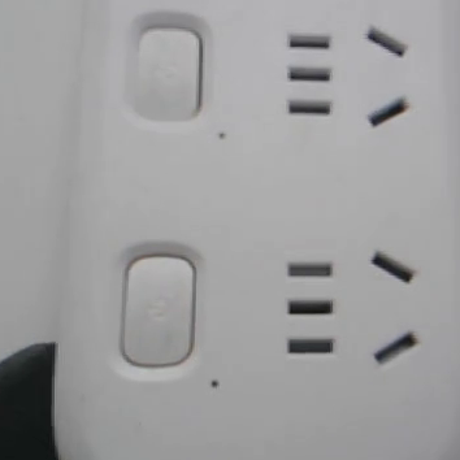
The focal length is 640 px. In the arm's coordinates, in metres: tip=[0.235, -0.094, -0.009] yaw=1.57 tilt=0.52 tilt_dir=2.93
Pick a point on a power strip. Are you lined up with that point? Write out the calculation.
Power strip: pixel (269, 359)
Going straight down, the gripper lands at: (311, 422)
Error right in the picture: about -0.010 m
Error up in the picture: about 0.012 m
Picture right, in the arm's axes = (cos(yaw), sin(yaw)) = (cos(1.57), sin(1.57)) = (0.001, 1.000)
Picture up, in the arm's axes = (-sin(yaw), cos(yaw)) = (-1.000, 0.001)
Move = error right * picture right + error up * picture up = -0.010 * (0.001, 1.000) + 0.012 * (-1.000, 0.001) = (-0.012, -0.010) m
Goal = tip + move = (0.235, -0.094) + (-0.012, -0.010) = (0.223, -0.104) m
Length of the move = sqrt((-0.012)^2 + (-0.010)^2) = 0.016 m
Lined up (within 0.02 m)? 0.016 < 0.02, so yes
